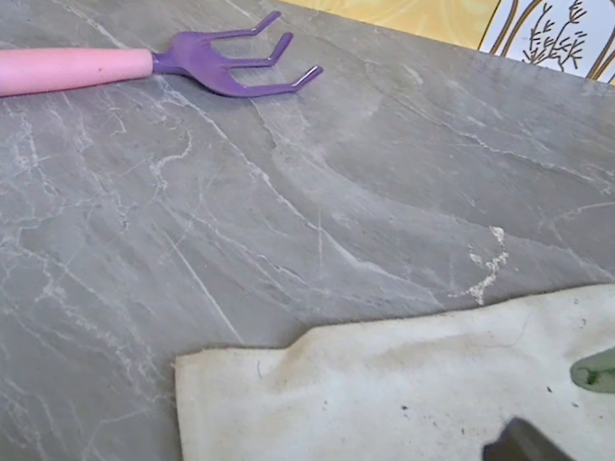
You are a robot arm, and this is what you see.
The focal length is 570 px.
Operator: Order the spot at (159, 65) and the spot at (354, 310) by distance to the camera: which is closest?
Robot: the spot at (354, 310)
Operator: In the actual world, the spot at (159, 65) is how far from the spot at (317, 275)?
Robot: 16.8 cm
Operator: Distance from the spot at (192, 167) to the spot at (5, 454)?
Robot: 16.3 cm
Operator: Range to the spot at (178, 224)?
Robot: 28.2 cm
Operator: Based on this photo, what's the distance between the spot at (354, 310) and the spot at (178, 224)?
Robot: 9.2 cm
